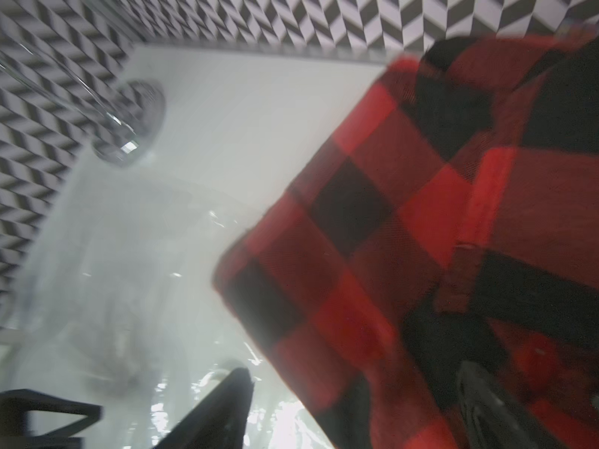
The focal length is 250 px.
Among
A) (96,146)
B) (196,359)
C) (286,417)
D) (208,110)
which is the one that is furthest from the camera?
(96,146)

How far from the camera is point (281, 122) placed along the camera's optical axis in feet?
1.209

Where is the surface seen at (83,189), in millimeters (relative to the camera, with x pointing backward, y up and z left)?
(-532, 62, 406)

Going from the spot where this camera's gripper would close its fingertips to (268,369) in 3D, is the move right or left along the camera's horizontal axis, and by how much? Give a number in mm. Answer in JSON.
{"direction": "left", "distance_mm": 46}

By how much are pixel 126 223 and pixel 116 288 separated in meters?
0.098

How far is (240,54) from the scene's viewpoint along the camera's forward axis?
0.439m

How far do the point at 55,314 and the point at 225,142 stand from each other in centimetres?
39.1

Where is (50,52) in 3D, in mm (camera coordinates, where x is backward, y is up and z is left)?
(-495, 275, 424)

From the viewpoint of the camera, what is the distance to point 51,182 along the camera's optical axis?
54.2cm

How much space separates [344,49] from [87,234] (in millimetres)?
513

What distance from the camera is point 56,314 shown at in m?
0.463

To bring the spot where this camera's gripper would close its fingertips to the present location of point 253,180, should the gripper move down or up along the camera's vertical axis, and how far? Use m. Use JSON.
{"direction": "up", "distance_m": 0.109}

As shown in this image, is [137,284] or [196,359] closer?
[196,359]

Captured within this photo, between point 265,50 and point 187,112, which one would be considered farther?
point 187,112

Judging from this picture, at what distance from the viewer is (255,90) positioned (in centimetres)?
40.8

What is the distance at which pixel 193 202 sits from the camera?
0.392m

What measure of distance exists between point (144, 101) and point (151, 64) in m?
0.085

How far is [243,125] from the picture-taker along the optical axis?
1.311 feet

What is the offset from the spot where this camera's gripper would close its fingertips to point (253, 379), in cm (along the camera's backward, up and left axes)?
(-17.0, -9.6, 6.2)

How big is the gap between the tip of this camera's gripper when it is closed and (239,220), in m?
0.274

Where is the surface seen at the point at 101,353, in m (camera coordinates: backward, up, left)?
(-0.383, -0.170, 0.275)

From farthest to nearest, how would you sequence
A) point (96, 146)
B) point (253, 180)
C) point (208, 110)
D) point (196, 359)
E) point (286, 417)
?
point (96, 146)
point (208, 110)
point (253, 180)
point (196, 359)
point (286, 417)

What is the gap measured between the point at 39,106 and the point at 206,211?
390 mm

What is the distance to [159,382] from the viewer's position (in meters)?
0.318

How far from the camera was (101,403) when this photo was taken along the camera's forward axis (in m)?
0.353

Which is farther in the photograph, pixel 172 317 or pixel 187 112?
pixel 187 112

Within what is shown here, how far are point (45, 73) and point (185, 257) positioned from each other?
428mm
